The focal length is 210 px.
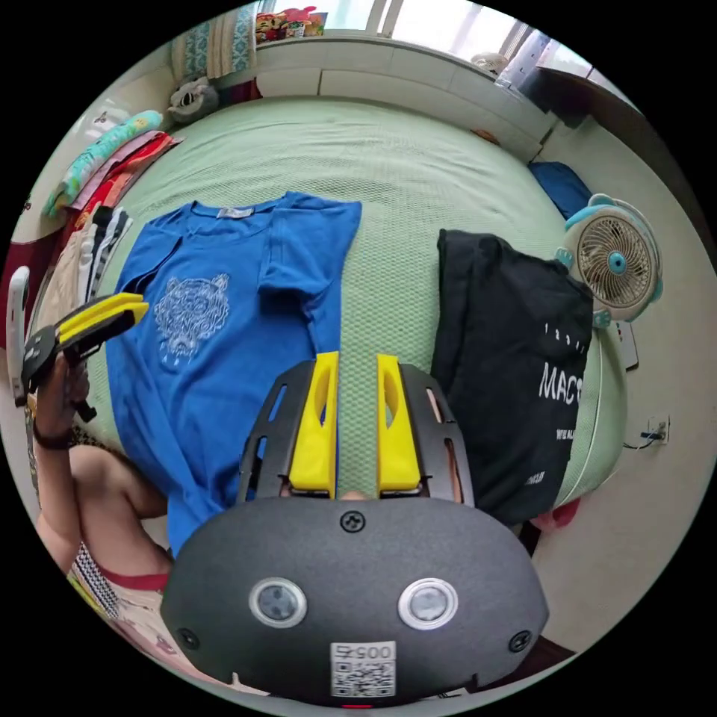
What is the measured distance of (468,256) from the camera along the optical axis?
0.690ft

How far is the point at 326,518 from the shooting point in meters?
0.044

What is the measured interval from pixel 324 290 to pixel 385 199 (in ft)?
0.791

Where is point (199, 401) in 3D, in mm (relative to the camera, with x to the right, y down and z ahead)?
(-196, 45, 207)

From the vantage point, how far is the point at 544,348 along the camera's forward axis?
20.0 cm

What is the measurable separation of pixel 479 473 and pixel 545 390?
14.1 cm

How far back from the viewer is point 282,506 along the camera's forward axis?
4.6 centimetres

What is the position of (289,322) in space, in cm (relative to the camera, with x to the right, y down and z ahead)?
(-8.5, -5.1, 23.9)

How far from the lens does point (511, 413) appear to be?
18.3 centimetres

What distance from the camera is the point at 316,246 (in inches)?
10.18

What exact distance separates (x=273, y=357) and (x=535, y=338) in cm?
31.4

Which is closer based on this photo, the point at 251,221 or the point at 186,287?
the point at 186,287

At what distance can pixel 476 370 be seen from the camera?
180 mm

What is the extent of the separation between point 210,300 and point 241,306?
0.055 metres

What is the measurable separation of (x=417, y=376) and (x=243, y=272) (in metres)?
0.270

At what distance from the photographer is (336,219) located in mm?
271

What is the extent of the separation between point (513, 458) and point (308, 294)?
0.294 m

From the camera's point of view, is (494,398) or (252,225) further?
(252,225)

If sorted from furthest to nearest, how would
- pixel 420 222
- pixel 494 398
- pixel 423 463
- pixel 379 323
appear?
pixel 420 222
pixel 379 323
pixel 494 398
pixel 423 463

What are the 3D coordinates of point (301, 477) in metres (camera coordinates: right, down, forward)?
(-0.019, 0.037, 0.061)

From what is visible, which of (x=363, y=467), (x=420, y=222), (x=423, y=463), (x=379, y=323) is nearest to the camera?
(x=423, y=463)

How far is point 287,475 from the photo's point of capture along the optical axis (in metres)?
0.060
